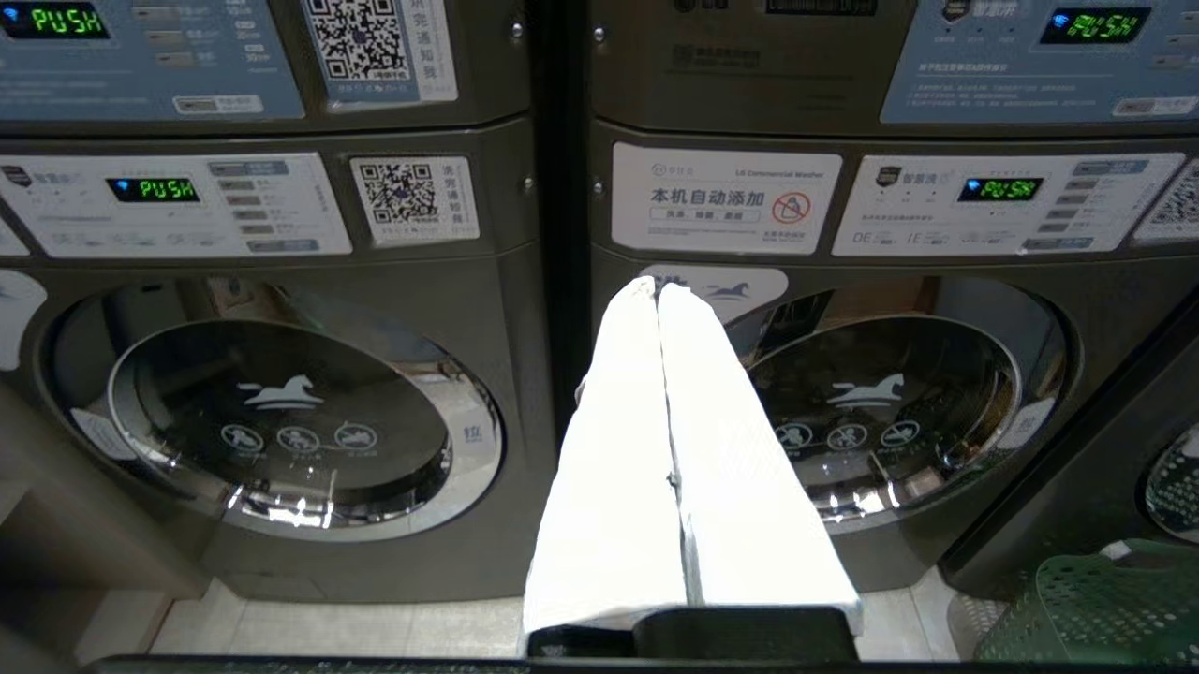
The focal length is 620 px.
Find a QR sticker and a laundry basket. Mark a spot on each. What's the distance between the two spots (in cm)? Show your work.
QR sticker: pixel (360, 40), depth ≈ 45.0 cm
Laundry basket: pixel (1105, 609), depth ≈ 109.3 cm
Gap in the image plane ≈ 129.0 cm
Depth gap = 109.3 − 45.0 = 64.3 cm
Distance = √(gap in the image plane² + depth gap²) = √(129.0² + 64.3²) = 144.1 cm
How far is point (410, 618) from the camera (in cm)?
121.1
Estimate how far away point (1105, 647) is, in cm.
115.2
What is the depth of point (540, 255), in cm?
64.2
